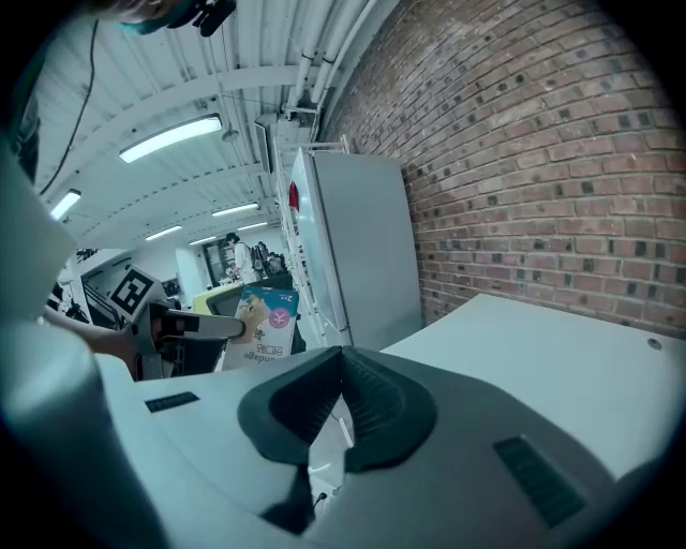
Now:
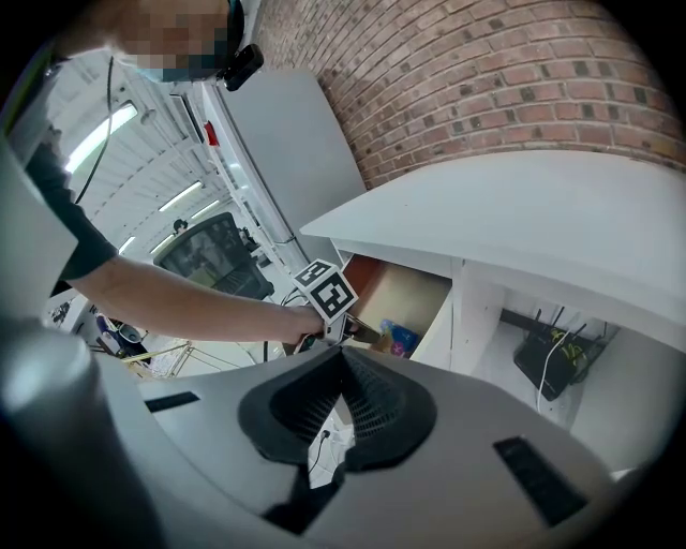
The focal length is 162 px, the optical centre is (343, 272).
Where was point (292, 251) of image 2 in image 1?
[343, 340]
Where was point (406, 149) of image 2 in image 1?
[468, 272]
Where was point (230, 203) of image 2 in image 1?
[276, 227]
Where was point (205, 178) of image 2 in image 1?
[262, 201]
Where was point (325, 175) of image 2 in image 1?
[389, 274]
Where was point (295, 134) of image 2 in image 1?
[374, 231]
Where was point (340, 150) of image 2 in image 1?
[407, 251]
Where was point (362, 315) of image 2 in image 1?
hidden
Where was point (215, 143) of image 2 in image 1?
[295, 205]
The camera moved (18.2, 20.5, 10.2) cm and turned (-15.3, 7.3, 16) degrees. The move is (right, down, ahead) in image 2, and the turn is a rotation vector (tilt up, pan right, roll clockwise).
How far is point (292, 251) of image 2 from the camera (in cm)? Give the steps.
Same point in image 1: (343, 340)
Lens distortion: small
With the camera's turn undone = (343, 340) rotated by (15.3, -7.3, -16) degrees = (335, 294)
Parallax in x = 335 - 292 = 43 px
Pixels from centre = 335 - 343 = -8 px
Depth = (focal length × move right - pixels from centre × move ahead) / parallax = (162 × 18.2 - (-8) × 10.2) / 43 = (2948.4 - (-81.6)) / 43 = 3030 / 43 = 70.5 cm
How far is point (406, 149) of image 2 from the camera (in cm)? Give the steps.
Same point in image 1: (468, 272)
Lens distortion: too large to triangulate
Depth ≈ 58.4 cm
